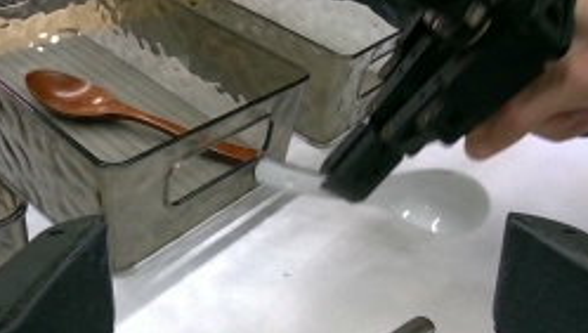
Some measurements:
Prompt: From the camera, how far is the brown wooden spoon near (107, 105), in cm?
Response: 35.5

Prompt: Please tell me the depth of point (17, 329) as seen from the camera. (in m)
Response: 0.062

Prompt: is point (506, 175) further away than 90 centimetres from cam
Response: no

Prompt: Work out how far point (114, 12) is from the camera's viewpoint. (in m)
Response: 0.420

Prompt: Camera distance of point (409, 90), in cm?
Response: 26.8

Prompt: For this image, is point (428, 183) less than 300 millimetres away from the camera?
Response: no

